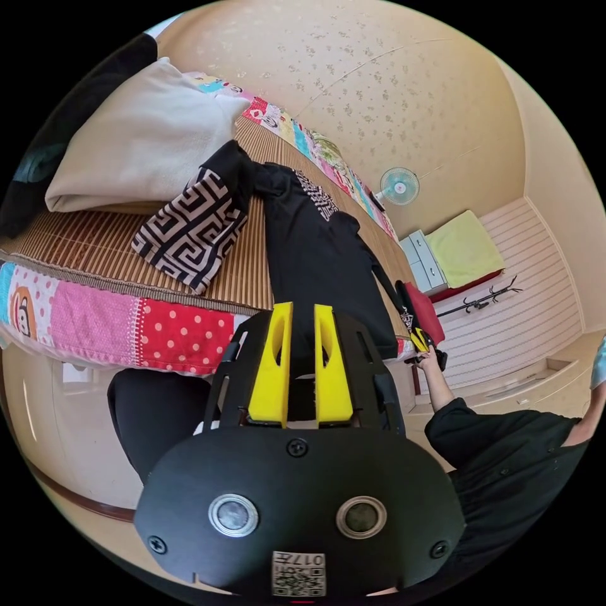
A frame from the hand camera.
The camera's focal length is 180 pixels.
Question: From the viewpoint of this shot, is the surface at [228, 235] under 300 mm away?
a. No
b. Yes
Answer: b

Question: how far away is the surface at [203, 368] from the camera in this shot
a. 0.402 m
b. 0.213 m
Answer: b

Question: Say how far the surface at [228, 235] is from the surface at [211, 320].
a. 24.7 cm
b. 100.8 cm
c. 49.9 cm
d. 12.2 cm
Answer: d

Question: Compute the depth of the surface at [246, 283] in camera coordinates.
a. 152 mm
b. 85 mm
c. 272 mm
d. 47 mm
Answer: c

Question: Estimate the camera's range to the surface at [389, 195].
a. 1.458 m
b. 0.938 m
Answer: a

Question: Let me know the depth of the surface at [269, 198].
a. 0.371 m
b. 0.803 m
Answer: a

